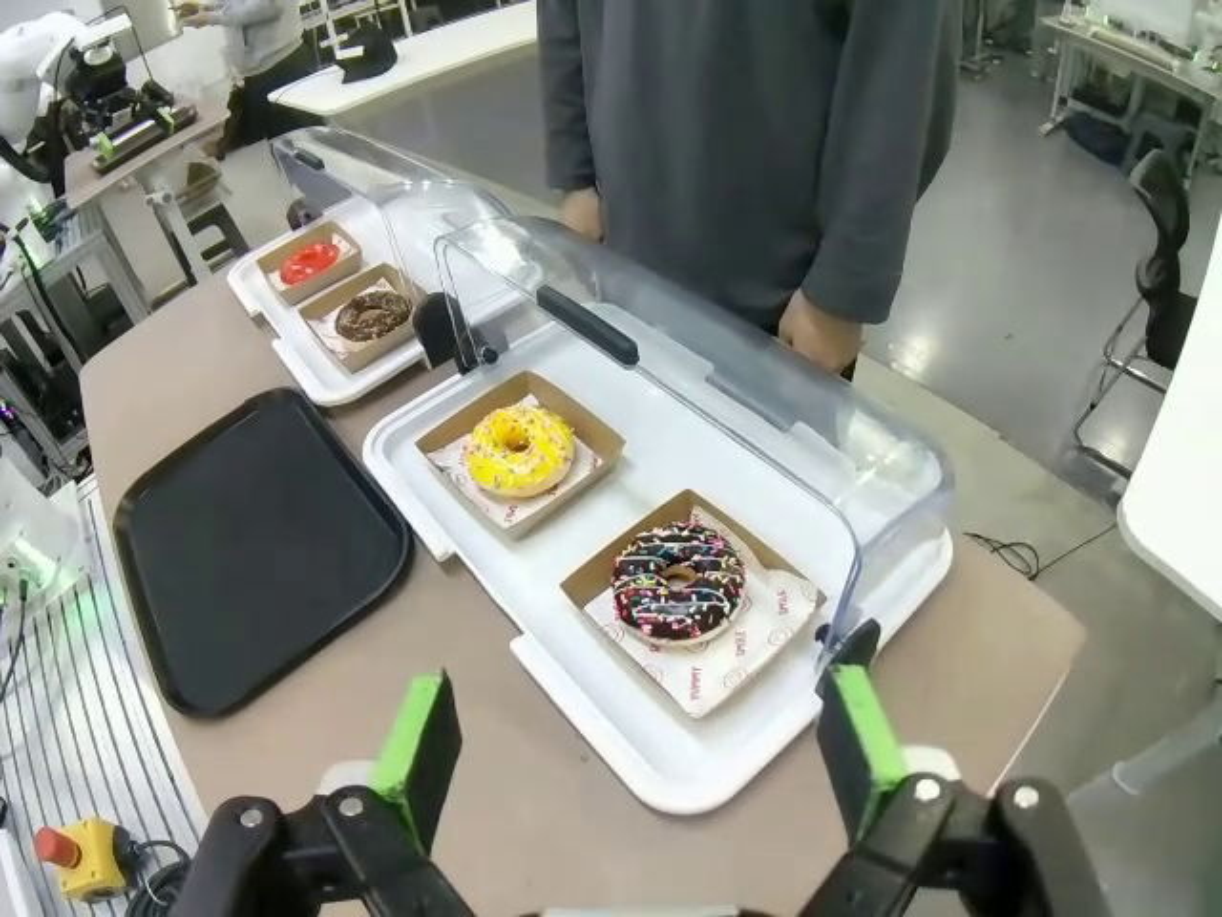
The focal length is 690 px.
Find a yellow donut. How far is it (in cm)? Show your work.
Location: (520, 449)
Opposite edges: (466, 451), (573, 451)
Span in the image = 573 - 466 = 107 px
True span ≈ 9.1 cm
Depth = focal length · true span / span in the image = 690 · 9.1 / 107 = 58.7 cm
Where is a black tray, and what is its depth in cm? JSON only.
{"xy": [260, 543], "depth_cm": 58.1}
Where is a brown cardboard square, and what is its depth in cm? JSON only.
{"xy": [587, 425], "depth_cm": 59.3}
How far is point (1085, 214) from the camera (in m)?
2.264
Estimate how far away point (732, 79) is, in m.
0.523
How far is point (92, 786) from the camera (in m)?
0.562
